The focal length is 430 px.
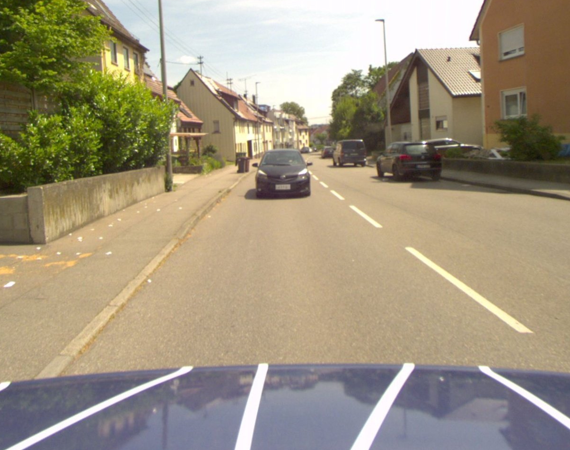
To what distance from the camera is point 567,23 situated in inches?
622

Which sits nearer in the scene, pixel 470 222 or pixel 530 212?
pixel 470 222

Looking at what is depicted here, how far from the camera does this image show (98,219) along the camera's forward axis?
8602 millimetres

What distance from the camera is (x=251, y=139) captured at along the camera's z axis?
2033 inches

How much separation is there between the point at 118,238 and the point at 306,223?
3.83m

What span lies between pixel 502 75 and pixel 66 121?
19.5 m

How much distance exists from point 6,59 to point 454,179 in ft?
50.3

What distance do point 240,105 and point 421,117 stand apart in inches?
1024

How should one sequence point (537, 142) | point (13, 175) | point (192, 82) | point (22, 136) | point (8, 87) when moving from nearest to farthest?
point (8, 87) < point (13, 175) < point (22, 136) < point (537, 142) < point (192, 82)

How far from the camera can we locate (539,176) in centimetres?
1422

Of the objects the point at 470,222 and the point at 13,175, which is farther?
the point at 470,222

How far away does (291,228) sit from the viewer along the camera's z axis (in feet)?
29.0

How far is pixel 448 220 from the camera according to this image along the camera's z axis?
30.9 ft

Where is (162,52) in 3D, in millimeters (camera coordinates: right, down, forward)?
(-4077, -5685, 13332)

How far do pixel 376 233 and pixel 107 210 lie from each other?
557 centimetres

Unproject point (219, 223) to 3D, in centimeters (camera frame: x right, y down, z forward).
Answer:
(-147, -7, 963)

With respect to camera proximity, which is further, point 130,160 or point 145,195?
point 145,195

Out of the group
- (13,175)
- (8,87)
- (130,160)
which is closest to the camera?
(8,87)

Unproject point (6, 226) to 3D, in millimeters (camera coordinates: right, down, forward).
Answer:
(-4258, 11, 6481)

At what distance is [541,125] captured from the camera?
18232 mm

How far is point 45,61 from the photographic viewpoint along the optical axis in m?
7.81

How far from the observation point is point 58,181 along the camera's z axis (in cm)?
808

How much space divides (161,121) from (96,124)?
2088mm
